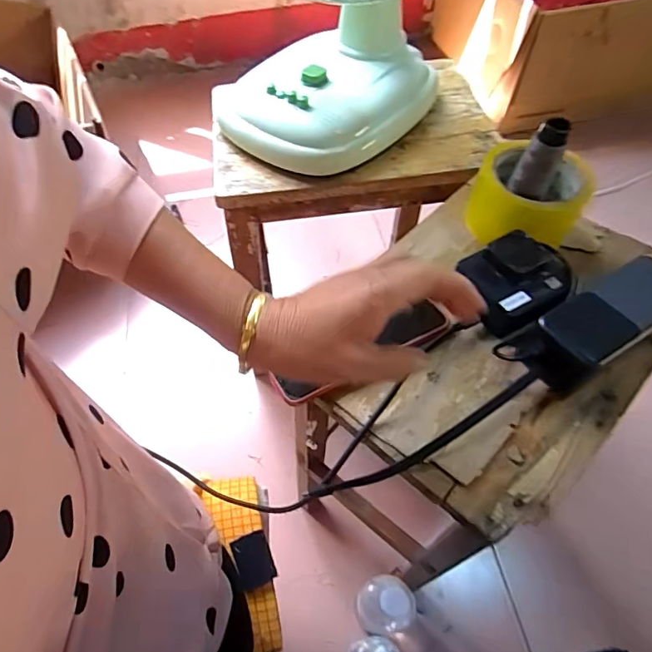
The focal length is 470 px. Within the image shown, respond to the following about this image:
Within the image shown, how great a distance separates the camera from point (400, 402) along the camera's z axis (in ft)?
1.286

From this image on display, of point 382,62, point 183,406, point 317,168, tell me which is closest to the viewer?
point 317,168

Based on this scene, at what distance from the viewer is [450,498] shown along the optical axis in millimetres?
356

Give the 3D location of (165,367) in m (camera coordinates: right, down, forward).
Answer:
(-0.384, 0.102, 1.075)

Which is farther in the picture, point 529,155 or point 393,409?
point 529,155

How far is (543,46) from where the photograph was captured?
48.19 inches

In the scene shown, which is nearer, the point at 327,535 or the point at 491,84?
the point at 327,535

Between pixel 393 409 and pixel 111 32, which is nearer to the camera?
pixel 393 409

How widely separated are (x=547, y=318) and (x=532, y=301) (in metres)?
0.033

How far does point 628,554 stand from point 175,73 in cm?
169.8

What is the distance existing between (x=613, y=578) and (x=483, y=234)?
1.918ft

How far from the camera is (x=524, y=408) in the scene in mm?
399

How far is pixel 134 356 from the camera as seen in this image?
3.468 feet

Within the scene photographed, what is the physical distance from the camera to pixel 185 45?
1500 millimetres

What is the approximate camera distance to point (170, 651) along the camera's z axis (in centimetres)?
30.8

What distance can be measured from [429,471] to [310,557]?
46.1 cm

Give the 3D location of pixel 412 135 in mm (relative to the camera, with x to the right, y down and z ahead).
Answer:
(104, -238, 631)

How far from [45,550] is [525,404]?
1.155ft

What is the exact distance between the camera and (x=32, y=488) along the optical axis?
17.7cm

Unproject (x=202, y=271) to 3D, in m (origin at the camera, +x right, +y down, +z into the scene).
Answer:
(-0.076, -0.032, 0.282)

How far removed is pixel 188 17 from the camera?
4.760 ft

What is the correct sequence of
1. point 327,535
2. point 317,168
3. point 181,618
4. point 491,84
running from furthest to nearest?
point 491,84, point 327,535, point 317,168, point 181,618

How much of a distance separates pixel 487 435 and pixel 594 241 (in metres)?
0.255
